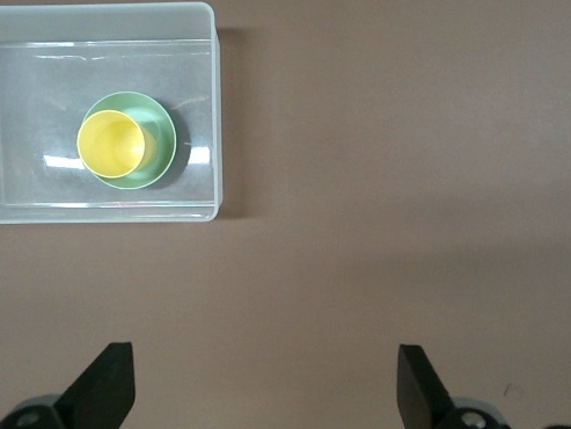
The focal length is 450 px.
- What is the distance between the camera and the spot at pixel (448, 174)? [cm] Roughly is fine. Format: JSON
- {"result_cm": 60}
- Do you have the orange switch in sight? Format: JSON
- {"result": false}
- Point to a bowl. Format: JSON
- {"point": [159, 135]}
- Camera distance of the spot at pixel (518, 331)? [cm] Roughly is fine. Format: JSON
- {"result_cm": 61}
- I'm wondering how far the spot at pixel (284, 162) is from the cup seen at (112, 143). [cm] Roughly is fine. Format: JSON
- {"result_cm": 21}
